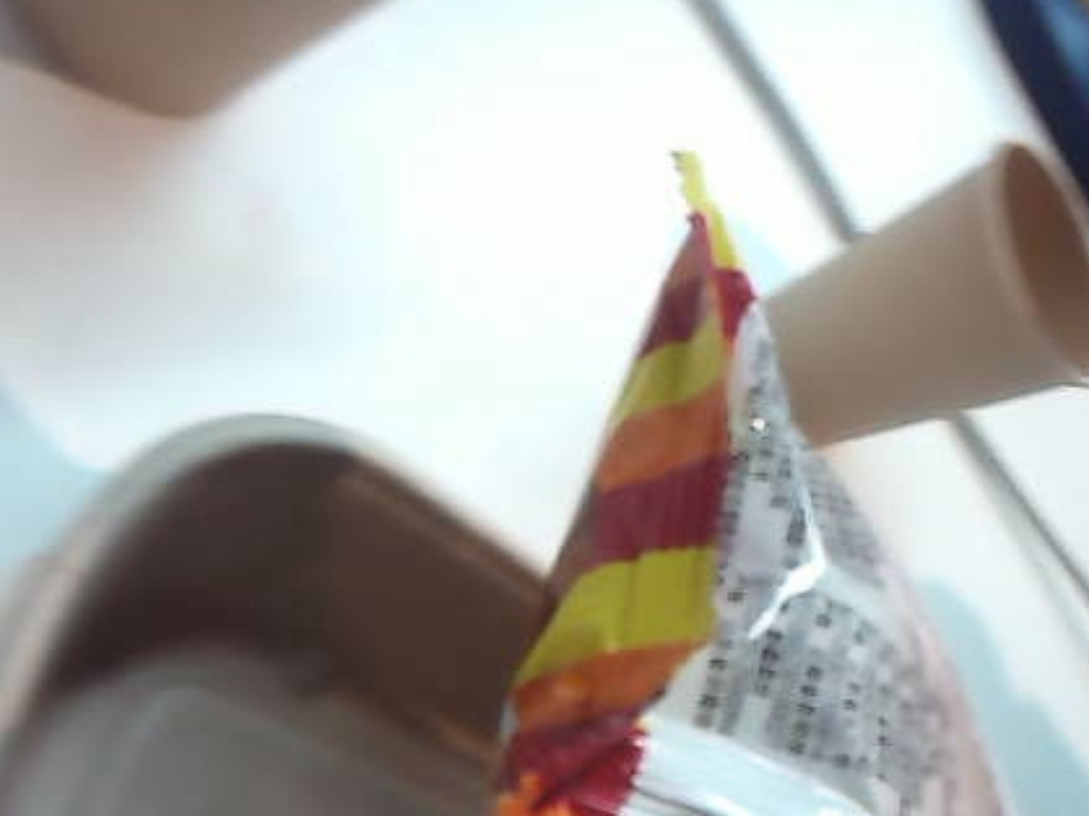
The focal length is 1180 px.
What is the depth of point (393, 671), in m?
0.237
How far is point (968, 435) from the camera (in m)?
0.485
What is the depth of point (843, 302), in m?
0.344
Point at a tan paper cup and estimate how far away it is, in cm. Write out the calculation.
Location: (968, 305)
Edge pixels: (910, 211), (963, 407)
Apparent size = sqrt((963 - 910)^2 + (407 - 211)^2) = 203 px
Real size: about 5.7 cm
Depth = focal length * real size / apparent size = 1180 * 5.7 / 203 = 33.1 cm
